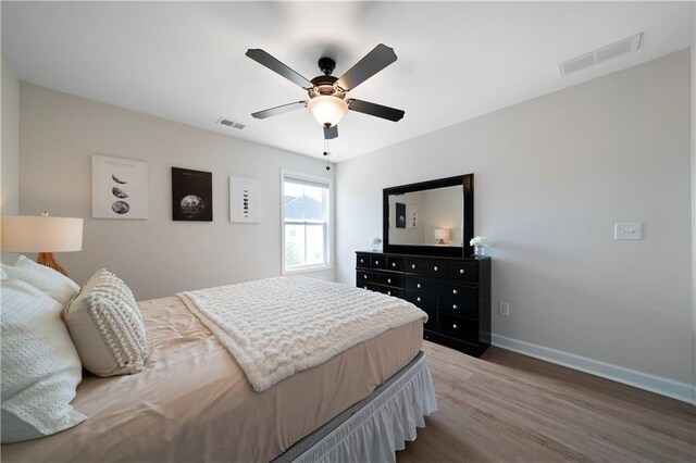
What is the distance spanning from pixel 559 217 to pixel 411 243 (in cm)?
159

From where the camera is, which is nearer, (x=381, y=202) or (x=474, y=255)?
(x=474, y=255)

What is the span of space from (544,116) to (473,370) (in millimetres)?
2488

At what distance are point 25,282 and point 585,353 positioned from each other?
374 centimetres

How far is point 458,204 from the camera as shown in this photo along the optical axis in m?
3.00

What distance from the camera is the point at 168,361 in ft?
3.28

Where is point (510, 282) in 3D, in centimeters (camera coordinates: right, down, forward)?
(172, 53, 262)

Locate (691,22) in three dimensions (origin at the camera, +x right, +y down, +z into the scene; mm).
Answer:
(2179, -1330, 1574)

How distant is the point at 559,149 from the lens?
234cm

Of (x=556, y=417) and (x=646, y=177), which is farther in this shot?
(x=646, y=177)

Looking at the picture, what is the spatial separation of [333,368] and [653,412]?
229cm

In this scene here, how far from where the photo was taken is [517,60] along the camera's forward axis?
189cm

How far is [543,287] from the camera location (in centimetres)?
242

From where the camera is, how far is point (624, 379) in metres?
2.02

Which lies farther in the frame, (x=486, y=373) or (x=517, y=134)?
(x=517, y=134)

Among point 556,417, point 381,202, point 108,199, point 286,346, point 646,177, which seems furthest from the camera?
point 381,202

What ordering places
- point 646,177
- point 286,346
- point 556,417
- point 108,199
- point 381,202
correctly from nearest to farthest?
point 286,346
point 556,417
point 646,177
point 108,199
point 381,202

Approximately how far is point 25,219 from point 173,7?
5.25 feet

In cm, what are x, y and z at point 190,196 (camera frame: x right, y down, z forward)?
(-188, -42, 296)

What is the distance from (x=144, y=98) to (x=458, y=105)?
310 centimetres

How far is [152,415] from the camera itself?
28.7 inches

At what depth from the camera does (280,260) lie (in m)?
3.76

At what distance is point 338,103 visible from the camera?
1.75 metres
